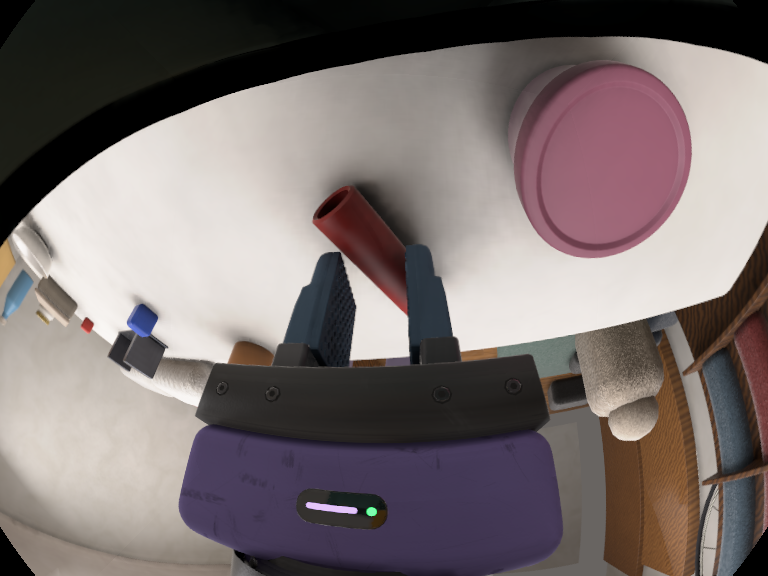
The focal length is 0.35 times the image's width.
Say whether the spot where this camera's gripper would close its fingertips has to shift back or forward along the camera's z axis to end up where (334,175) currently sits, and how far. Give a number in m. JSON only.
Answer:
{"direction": "back", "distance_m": 0.017}

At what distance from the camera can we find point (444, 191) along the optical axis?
11.4 centimetres

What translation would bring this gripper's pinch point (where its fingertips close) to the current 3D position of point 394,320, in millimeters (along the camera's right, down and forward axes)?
(10, 28, 67)

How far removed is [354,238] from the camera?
0.367 feet

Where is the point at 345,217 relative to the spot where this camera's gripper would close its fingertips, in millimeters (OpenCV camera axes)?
(-13, -24, -26)

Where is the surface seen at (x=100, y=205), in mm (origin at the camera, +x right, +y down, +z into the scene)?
(-234, -68, 129)

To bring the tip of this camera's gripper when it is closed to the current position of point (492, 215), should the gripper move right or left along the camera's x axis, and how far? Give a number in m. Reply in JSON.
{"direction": "right", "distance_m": 0.055}

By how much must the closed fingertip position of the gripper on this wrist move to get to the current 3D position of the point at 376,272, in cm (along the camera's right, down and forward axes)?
(-0.1, -0.3, -0.6)

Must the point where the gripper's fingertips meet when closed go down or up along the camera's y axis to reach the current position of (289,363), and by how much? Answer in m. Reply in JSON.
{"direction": "down", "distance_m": 0.027}

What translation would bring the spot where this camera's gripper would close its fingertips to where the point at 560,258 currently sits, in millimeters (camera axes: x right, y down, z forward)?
(104, -13, 2)

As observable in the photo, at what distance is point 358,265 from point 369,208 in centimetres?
2.7

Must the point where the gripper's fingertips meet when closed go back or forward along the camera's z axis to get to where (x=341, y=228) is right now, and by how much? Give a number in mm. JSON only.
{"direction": "back", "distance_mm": 23}

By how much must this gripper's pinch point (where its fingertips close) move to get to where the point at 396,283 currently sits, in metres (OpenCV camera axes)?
(0.009, 0.002, 0.000)

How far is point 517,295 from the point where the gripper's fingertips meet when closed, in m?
0.095

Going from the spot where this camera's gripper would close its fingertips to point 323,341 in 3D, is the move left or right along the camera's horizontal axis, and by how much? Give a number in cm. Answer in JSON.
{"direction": "left", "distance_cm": 1.8}

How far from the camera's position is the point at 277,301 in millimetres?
197

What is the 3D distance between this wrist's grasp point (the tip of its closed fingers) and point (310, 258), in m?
0.050

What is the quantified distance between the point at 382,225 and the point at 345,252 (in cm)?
2.0

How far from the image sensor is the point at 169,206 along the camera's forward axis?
0.431 ft

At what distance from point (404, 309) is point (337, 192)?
7.0cm
